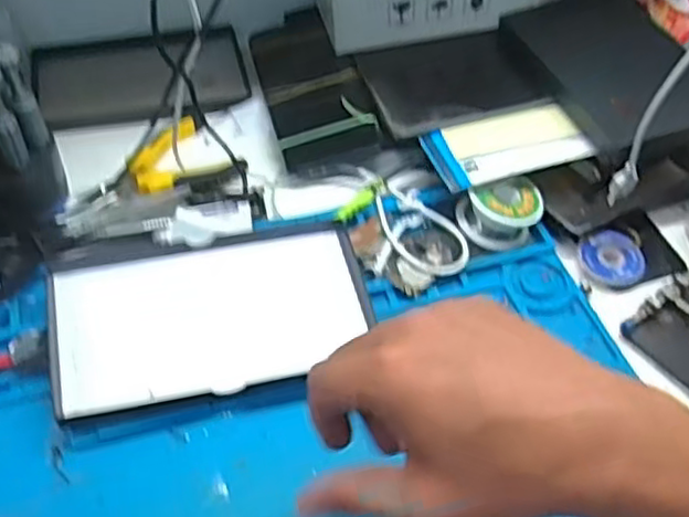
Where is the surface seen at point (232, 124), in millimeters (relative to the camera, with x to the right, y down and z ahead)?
(-91, -109, 602)

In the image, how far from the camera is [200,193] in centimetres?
54.4

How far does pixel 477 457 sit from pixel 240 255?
0.268 meters

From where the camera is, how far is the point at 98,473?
41.1cm

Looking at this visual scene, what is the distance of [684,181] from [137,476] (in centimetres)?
46.0

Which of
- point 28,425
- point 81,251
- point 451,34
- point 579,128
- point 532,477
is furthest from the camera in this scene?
point 451,34

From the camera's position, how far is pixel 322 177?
557 millimetres

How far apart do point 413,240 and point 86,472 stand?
0.261 meters

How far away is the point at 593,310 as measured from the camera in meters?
0.510

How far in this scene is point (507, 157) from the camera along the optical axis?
53.4cm

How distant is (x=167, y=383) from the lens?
1.437 feet

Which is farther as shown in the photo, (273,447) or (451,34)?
(451,34)

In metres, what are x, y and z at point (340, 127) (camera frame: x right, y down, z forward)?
(-0.003, -0.101, 0.574)

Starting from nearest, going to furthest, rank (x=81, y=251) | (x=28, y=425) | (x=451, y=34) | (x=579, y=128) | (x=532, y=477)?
(x=532, y=477) → (x=28, y=425) → (x=81, y=251) → (x=579, y=128) → (x=451, y=34)

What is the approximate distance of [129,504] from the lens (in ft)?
1.323

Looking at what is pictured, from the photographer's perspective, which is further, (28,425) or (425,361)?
(28,425)

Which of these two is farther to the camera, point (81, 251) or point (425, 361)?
point (81, 251)

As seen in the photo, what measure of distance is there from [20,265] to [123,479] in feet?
0.522

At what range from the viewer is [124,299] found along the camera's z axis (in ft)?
1.561

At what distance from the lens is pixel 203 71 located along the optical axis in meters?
0.645

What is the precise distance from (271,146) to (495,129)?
0.571 feet

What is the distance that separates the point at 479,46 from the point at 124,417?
0.429m

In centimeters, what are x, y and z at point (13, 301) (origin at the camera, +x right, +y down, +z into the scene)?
(-21.4, 2.7, 47.2)
